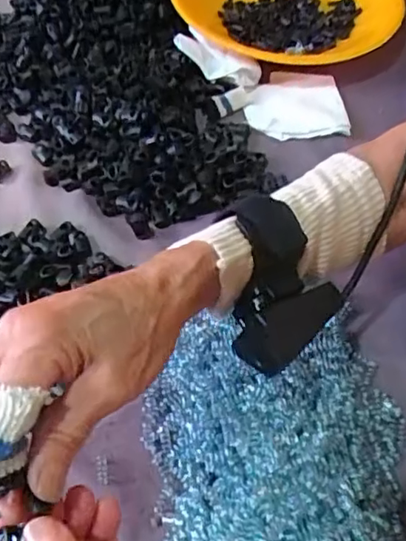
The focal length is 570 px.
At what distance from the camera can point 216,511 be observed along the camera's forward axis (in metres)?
0.333

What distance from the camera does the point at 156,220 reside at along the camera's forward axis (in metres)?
0.460

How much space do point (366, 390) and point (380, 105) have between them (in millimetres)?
313

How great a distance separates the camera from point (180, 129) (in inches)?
19.54

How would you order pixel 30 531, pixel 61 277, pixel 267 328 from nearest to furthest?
1. pixel 30 531
2. pixel 267 328
3. pixel 61 277

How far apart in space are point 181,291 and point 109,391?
6.0cm

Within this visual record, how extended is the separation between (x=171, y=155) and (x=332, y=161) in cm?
16.3

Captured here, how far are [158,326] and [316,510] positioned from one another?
5.97 inches

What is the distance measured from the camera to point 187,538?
333 mm

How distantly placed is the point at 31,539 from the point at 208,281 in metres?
0.134

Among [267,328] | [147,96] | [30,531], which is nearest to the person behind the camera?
[30,531]

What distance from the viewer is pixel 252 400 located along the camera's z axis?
1.202ft

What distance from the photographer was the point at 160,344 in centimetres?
26.0

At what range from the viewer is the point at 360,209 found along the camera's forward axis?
13.58 inches

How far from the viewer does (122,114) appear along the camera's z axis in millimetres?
499

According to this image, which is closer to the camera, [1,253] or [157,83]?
[1,253]

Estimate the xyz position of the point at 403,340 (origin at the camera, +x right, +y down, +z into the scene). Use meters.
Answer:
(0.145, 0.050, 0.417)

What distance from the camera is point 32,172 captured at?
49.8 cm

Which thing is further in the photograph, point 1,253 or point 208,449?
point 1,253

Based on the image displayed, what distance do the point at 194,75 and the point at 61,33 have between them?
14.3cm

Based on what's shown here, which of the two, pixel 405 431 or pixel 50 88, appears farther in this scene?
pixel 50 88

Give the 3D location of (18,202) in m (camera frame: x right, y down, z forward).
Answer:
(-0.156, -0.058, 0.484)

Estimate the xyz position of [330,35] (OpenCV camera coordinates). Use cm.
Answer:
(13.5, -24.9, 59.5)
